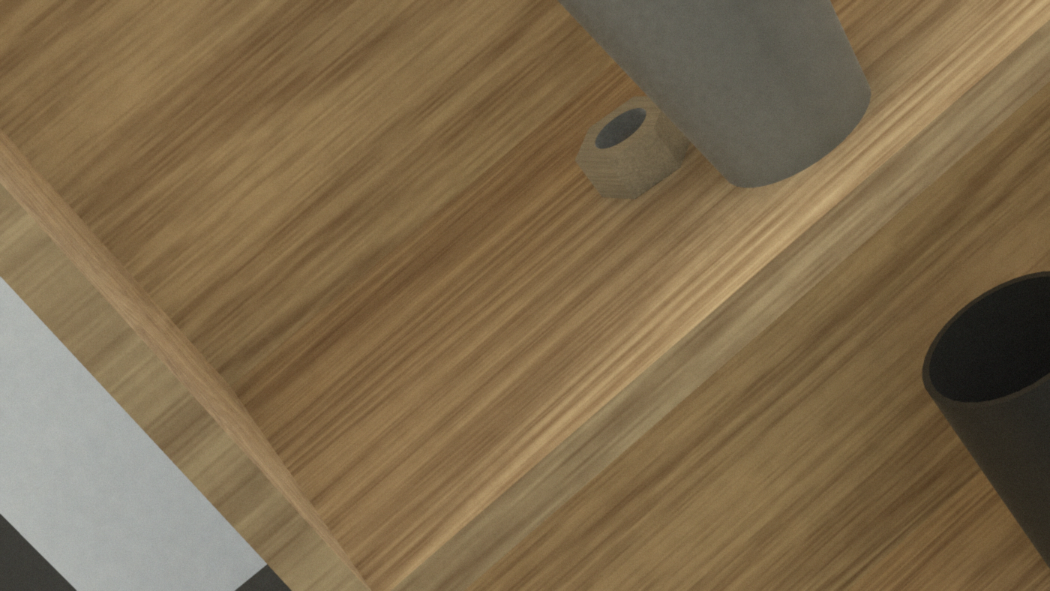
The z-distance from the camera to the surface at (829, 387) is 34.0 inches.
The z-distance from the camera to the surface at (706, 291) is 24.4 inches.
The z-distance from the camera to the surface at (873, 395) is 34.3 inches.
